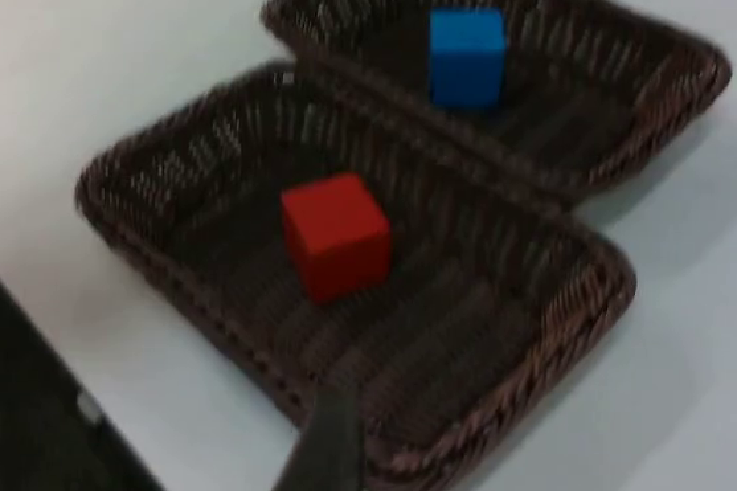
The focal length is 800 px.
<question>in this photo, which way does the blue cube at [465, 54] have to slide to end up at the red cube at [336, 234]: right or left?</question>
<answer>Left</answer>
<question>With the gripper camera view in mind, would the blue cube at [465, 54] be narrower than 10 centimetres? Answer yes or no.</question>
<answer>Yes</answer>
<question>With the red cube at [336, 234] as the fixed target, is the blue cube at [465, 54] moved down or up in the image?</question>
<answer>Down</answer>
